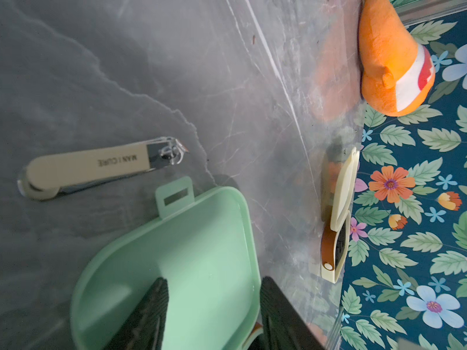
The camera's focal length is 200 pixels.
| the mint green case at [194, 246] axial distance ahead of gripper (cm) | 2.4 |
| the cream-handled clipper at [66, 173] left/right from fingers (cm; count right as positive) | -5.4 |
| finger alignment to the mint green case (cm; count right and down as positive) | -1.3, -0.2 |
